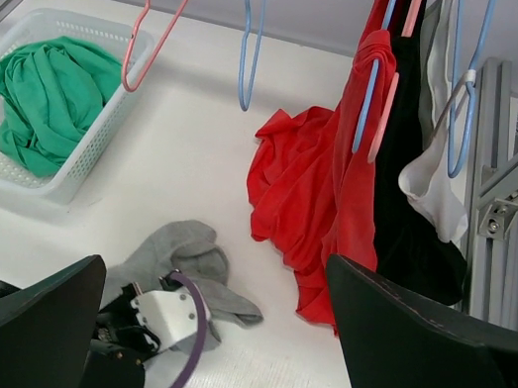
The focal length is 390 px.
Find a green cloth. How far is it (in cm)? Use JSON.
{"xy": [55, 83], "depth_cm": 62.1}
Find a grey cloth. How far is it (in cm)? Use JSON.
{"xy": [181, 244], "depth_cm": 50.7}
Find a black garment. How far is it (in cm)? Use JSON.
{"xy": [428, 266], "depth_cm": 51.3}
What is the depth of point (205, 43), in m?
0.788
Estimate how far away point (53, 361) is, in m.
0.105
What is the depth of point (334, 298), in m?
0.143
